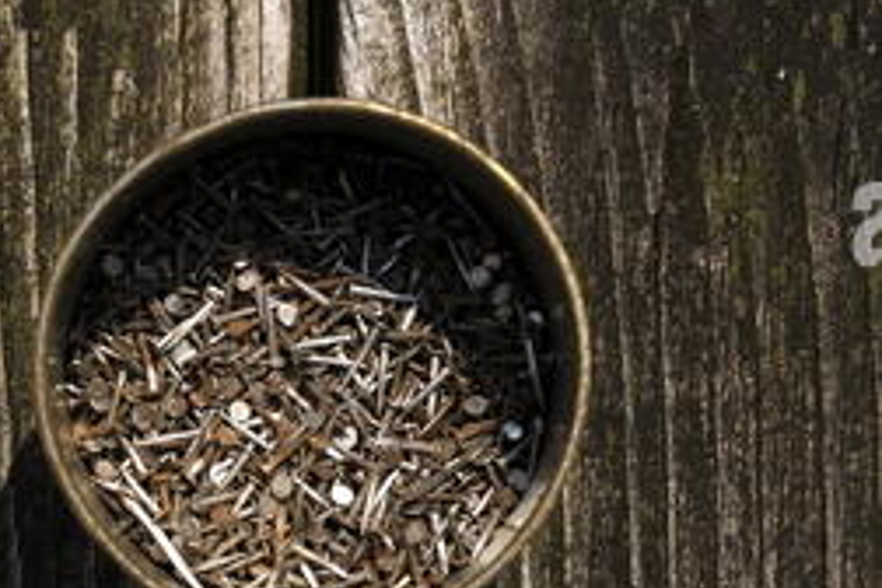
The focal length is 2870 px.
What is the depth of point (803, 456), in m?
0.559
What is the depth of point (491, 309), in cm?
53.8
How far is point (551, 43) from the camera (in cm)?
54.6
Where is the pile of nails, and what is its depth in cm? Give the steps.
Position in the image: (309, 379)
Opposite edges: (85, 288), (533, 474)
Span in pixels = sqrt((533 - 85)**2 + (474 - 288)**2) = 485 px
Actual span ~ 9.1 cm
Depth = focal length * actual span / span in pixels = 2870 * 9.1 / 485 = 53.8 cm
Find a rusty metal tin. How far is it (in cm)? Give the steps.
Position in the image: (491, 204)
Opposite edges: (36, 365), (582, 302)
Span in pixels = sqrt((582 - 36)**2 + (365 - 302)**2) = 550 px
Actual span ~ 9.9 cm
Depth = focal length * actual span / span in pixels = 2870 * 9.9 / 550 = 51.7 cm
